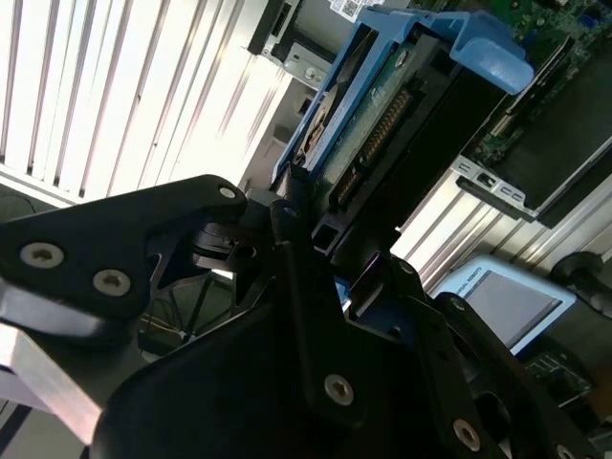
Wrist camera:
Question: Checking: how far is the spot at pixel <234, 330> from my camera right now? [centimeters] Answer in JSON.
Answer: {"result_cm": 7.5}

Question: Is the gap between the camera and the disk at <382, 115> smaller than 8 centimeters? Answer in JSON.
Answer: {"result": false}

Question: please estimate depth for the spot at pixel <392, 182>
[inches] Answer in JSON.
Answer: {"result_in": 4.7}

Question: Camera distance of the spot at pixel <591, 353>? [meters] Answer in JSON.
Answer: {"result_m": 1.926}

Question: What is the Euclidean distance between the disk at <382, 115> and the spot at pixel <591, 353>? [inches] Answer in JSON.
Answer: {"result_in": 95.1}

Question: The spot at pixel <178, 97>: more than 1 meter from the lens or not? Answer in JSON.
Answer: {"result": false}

